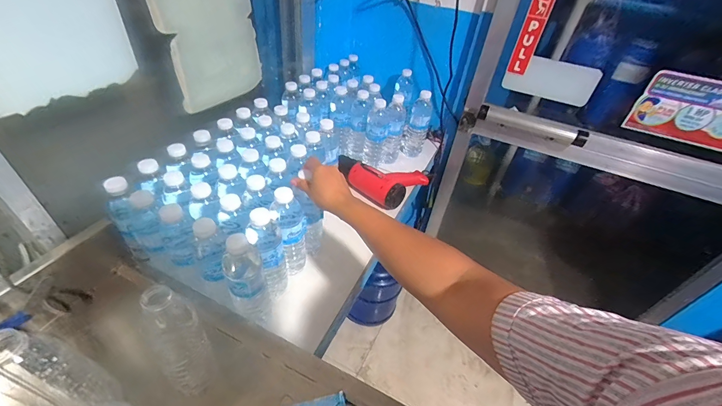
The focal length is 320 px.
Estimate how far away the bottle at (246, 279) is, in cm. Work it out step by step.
Opposite edges: (237, 233), (258, 324)
Actual span: about 15.7 cm
Apparent span = sqrt((258 - 237)^2 + (324 - 233)^2) = 93 px
Depth = focal length * actual span / apparent span = 320 * 15.7 / 93 = 54.0 cm
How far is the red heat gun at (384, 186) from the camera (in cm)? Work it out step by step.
Opposite edges: (337, 163), (429, 182)
Actual span: about 26.4 cm
Apparent span = sqrt((429 - 337)^2 + (182 - 163)^2) = 94 px
Depth = focal length * actual span / apparent span = 320 * 26.4 / 94 = 89.9 cm
